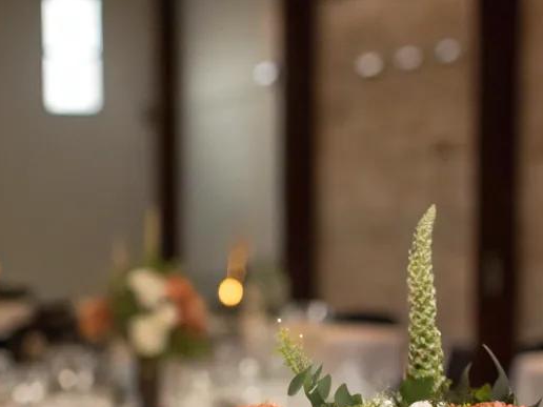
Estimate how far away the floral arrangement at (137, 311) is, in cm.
571.5
